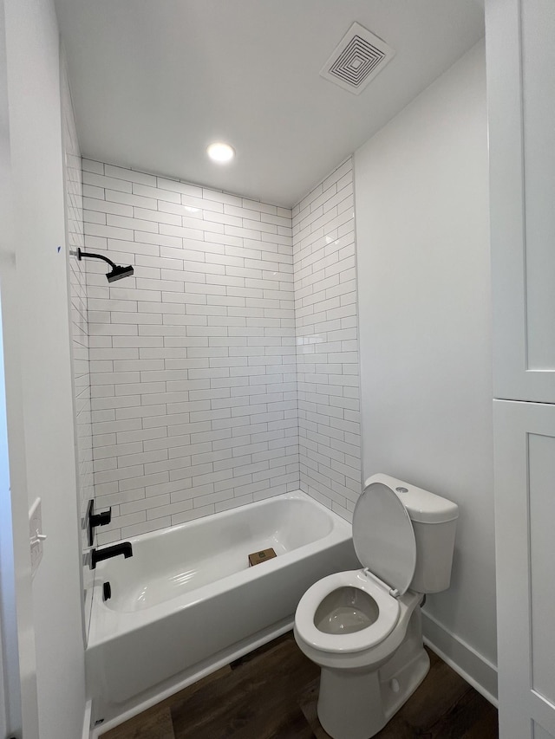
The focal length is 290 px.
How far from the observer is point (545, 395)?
0.64m

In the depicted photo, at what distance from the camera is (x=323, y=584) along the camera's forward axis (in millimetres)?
1347

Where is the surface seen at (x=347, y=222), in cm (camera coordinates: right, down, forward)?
(44, -93, 183)

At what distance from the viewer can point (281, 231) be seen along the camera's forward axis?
2334mm

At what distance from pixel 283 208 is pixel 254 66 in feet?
3.74

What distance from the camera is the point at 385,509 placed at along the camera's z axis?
1350mm

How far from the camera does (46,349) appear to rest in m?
0.75

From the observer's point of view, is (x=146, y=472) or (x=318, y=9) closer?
(x=318, y=9)

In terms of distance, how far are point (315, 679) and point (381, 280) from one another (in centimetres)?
197

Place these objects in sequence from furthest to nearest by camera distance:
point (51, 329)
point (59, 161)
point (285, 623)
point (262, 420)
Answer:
1. point (262, 420)
2. point (285, 623)
3. point (59, 161)
4. point (51, 329)

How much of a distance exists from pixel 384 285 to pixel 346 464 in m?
1.15

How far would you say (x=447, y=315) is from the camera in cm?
132

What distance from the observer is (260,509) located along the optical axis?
7.26 feet

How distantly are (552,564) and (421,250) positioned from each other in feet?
4.18

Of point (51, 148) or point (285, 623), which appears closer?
point (51, 148)

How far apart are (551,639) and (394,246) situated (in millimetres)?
1544

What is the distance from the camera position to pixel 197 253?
2.02 meters

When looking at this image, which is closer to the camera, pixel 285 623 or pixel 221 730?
pixel 221 730

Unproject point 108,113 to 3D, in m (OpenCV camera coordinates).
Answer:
(-0.82, -1.25, 1.41)

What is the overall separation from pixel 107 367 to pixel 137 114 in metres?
1.33

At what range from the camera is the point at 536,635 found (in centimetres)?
66

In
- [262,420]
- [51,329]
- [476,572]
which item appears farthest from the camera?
[262,420]

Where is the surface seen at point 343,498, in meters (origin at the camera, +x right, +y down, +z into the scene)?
(0.45, 0.87, 1.95)
